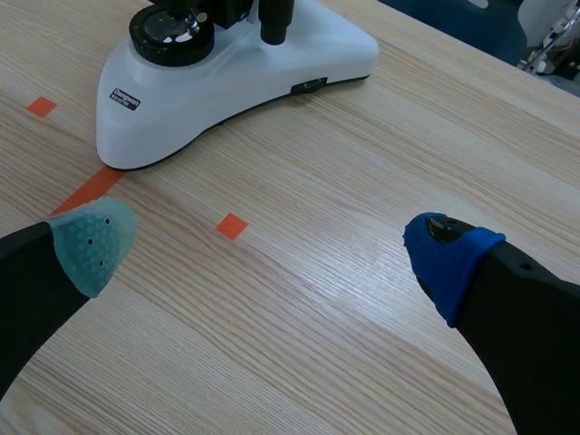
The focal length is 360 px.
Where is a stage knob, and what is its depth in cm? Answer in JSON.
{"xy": [276, 18], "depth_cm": 26.8}
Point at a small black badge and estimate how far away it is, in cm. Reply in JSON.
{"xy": [128, 99], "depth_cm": 27.2}
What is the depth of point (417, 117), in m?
0.387
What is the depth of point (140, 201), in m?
0.297
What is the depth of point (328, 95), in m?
0.383
